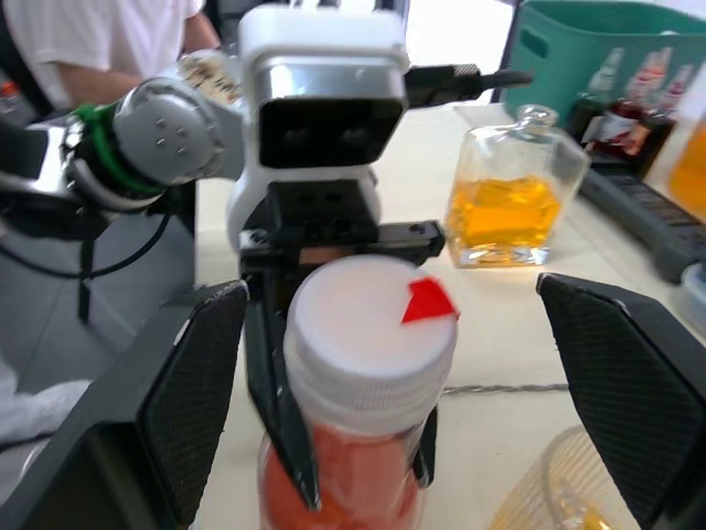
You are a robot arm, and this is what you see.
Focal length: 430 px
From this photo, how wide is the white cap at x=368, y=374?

0.037 m

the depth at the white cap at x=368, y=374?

0.085 m

